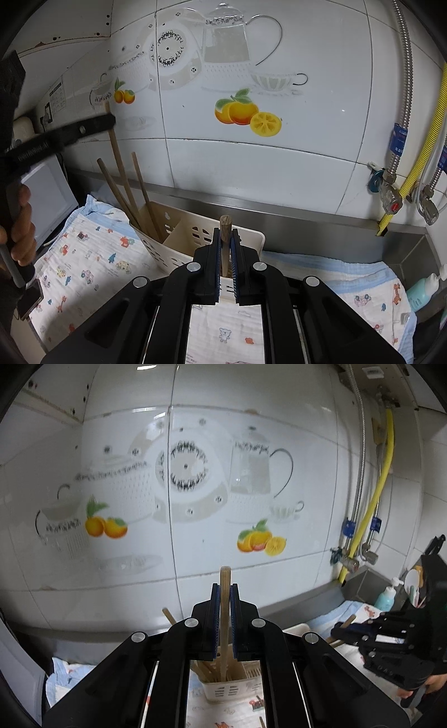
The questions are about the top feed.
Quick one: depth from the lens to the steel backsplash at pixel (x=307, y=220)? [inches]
Roughly 10.8 in.

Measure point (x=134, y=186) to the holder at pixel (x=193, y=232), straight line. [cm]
The distance is about 20.6 cm.

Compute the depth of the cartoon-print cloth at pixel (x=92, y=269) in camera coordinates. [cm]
It's roughly 29.4 cm from the lens.

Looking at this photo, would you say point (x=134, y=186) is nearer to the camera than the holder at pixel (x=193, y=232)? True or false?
False

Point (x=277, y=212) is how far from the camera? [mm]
292 mm from the camera.

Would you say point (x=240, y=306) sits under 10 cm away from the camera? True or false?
False

